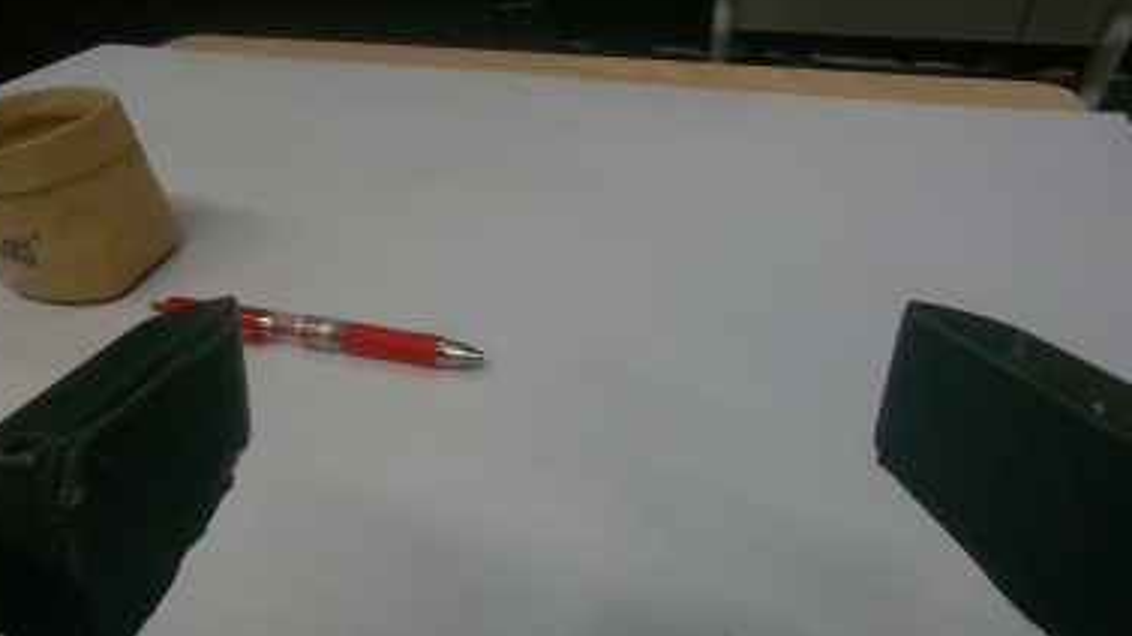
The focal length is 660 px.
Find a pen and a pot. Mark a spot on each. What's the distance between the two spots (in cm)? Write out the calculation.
Pen: at (349, 337), depth: about 24.3 cm
Pot: at (46, 196), depth: about 25.7 cm
Difference in the image plane: about 13.5 cm
Depth difference = 25.7 - 24.3 = 1.4 cm
Straight-line distance = sqrt(difference in the image plane^2 + depth difference^2) = sqrt(13.5^2 + 1.4^2) = 13.6 cm
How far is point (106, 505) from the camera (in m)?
0.061
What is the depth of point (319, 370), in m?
0.243
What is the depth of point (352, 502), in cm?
19.7
